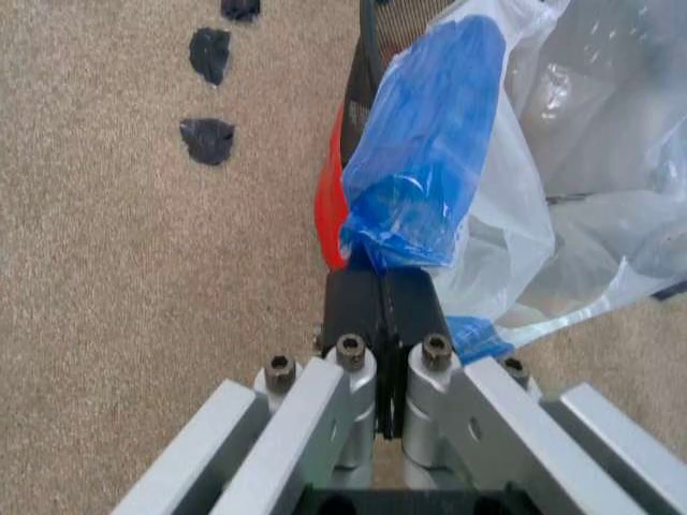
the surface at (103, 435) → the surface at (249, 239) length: 21.0 cm.
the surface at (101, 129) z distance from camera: 39.5 cm.
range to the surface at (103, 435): 34.7 cm.
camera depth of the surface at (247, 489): 5.7 cm.
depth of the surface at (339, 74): 49.1 cm.
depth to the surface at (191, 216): 40.5 cm.
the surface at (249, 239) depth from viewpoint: 41.8 cm.
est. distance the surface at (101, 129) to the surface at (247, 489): 44.8 cm.
